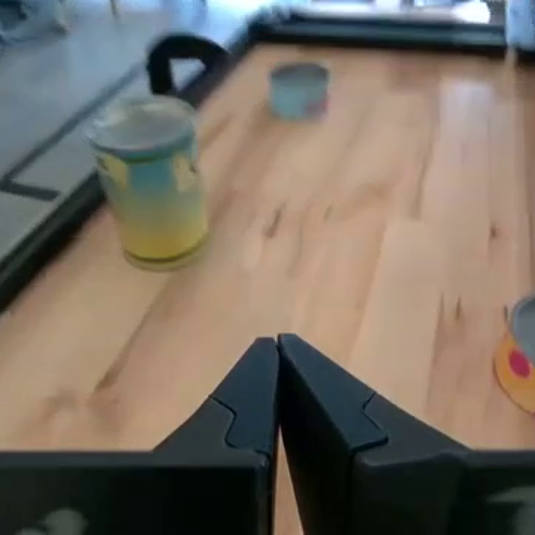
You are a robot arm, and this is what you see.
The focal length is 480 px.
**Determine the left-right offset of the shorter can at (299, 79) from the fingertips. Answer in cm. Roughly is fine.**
right by 6

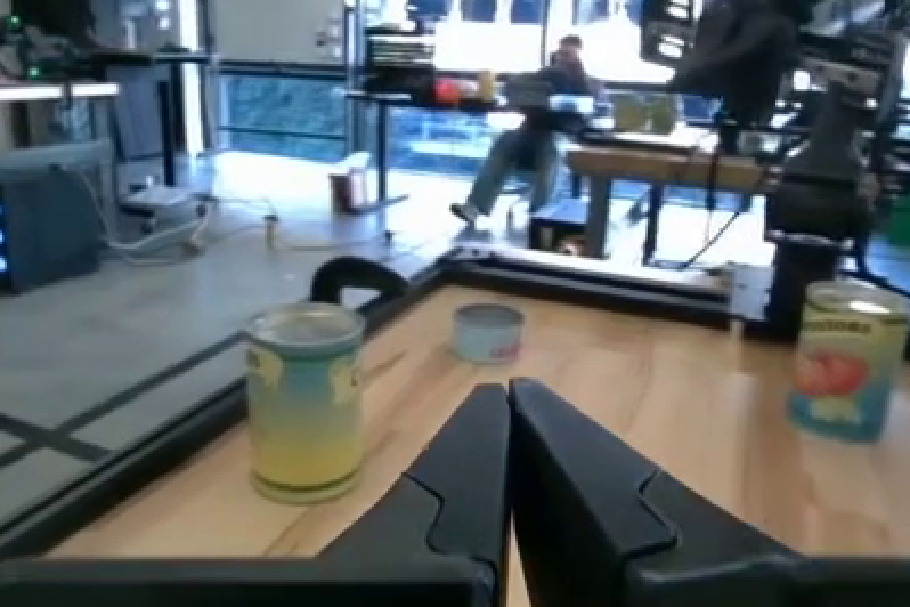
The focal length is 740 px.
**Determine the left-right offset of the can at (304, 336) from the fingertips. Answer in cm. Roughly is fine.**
left by 8

